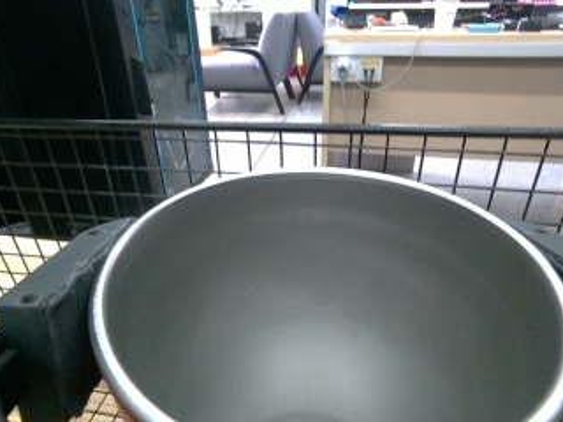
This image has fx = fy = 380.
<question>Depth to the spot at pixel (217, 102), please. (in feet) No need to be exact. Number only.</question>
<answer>11</answer>
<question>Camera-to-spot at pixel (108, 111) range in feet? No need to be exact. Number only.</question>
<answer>4</answer>
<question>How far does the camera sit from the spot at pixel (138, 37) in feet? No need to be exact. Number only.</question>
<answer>4</answer>
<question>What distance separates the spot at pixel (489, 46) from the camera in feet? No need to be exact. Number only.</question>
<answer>4</answer>
